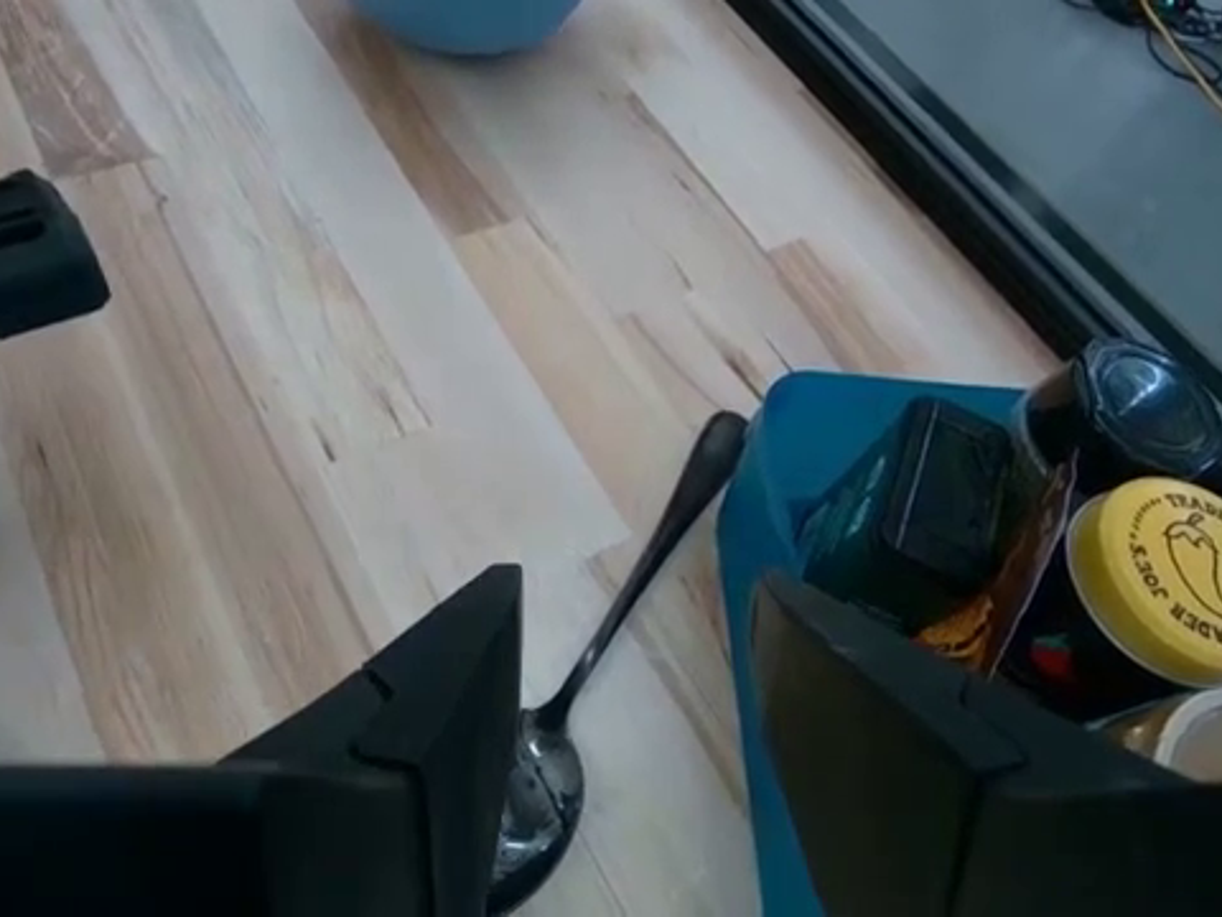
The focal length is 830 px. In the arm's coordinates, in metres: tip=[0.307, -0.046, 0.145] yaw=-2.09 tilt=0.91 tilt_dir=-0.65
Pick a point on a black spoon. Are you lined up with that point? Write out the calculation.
Black spoon: pixel (548, 775)
Going straight down, the gripper lands at: (520, 791)
Gap right in the image ≈ 0.008 m
Gap up in the image ≈ 0.006 m
Image right, in the arm's axes = (cos(yaw), sin(yaw)) = (cos(-2.09), sin(-2.09)) = (-0.496, -0.868)
Image up, in the arm's axes = (-sin(yaw), cos(yaw)) = (0.868, -0.496)
Move = gap right · image right + gap up · image up = 0.008 · (-0.496, -0.868) + 0.006 · (0.868, -0.496) = (0.001, -0.010) m
Goal = tip + move = (0.307, -0.046) + (0.001, -0.010) = (0.308, -0.056) m
Distance to move = √(0.001² + (-0.010)²) = 0.010 m
Lined up (within 0.02 m)? 0.010 < 0.02, so yes
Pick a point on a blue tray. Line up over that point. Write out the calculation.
Blue tray: pixel (826, 416)
Going straight down, the gripper lands at: (520, 791)
Gap right in the image ≈ 0.091 m
Gap up in the image ≈ 0.111 m
Image right, in the arm's axes = (cos(yaw), sin(yaw)) = (cos(-2.09), sin(-2.09)) = (-0.496, -0.868)
Image up, in the arm's axes = (-sin(yaw), cos(yaw)) = (0.868, -0.496)
Move = gap right · image right + gap up · image up = 0.091 · (-0.496, -0.868) + 0.111 · (0.868, -0.496) = (0.051, -0.134) m
Goal = tip + move = (0.307, -0.046) + (0.051, -0.134) = (0.358, -0.180) m
Distance to move = √(0.051² + (-0.134)²) = 0.143 m
Lined up before the move (within 0.02 m)? 0.143 ≥ 0.02, so no
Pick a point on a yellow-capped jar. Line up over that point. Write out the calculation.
Yellow-capped jar: pixel (1164, 607)
Going straight down, the gripper lands at: (520, 791)
Gap right in the image ≈ 0.135 m
Gap up in the image ≈ 0.028 m
Image right, in the arm's axes = (cos(yaw), sin(yaw)) = (cos(-2.09), sin(-2.09)) = (-0.496, -0.868)
Image up, in the arm's axes = (-sin(yaw), cos(yaw)) = (0.868, -0.496)
Move = gap right · image right + gap up · image up = 0.135 · (-0.496, -0.868) + 0.028 · (0.868, -0.496) = (-0.043, -0.131) m
Goal = tip + move = (0.307, -0.046) + (-0.043, -0.131) = (0.264, -0.177) m
Distance to move = √((-0.043)² + (-0.131)²) = 0.138 m
Lined up before the move (within 0.02 m)? 0.138 ≥ 0.02, so no
